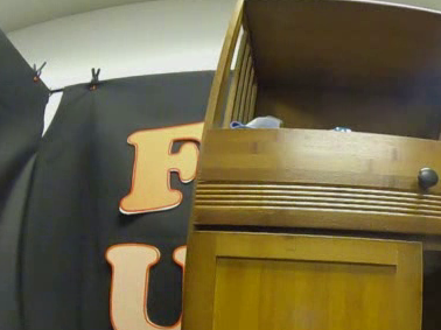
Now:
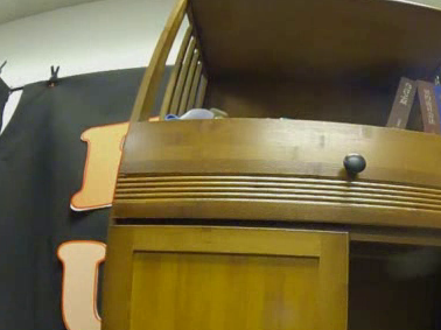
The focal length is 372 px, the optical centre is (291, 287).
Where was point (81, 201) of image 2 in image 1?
[130, 204]
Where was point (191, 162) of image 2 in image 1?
[271, 171]
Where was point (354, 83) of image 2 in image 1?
[402, 93]
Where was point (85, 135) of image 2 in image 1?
[132, 139]
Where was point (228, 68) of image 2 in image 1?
[279, 76]
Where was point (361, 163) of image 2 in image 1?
[433, 177]
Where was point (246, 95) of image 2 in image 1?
[294, 103]
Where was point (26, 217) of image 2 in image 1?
[72, 219]
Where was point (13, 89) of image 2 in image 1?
[53, 90]
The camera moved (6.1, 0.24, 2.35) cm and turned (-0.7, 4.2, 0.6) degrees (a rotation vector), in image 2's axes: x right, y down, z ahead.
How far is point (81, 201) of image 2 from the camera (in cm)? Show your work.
In image 1: (130, 204)
Lens distortion: too large to triangulate
Estimated depth ≈ 92.6 cm
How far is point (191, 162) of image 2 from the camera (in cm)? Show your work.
In image 1: (271, 171)
Lens distortion: too large to triangulate
Estimated depth ≈ 41.5 cm
